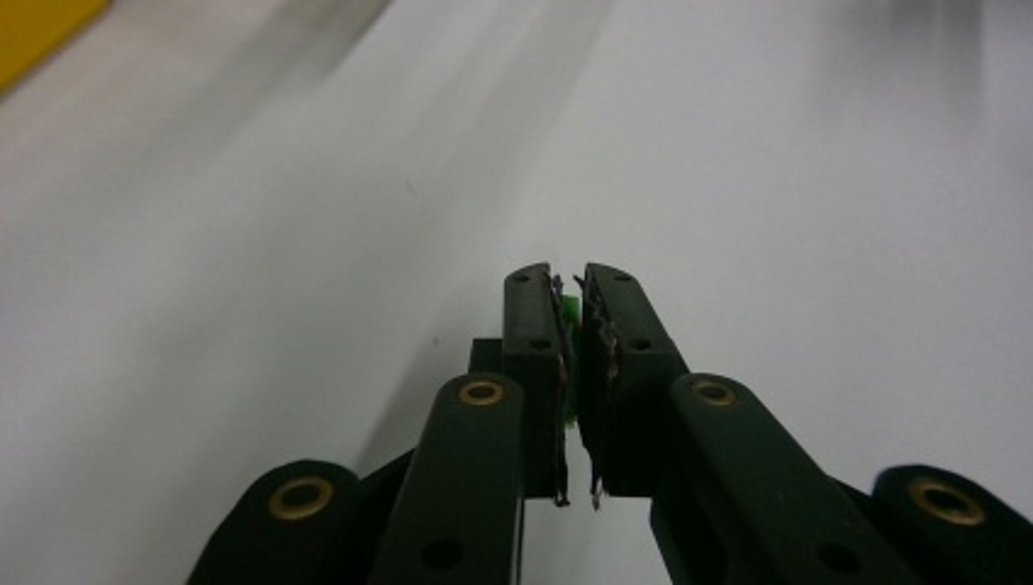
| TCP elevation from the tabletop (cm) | 1.9 |
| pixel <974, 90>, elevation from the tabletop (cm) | 0.0 |
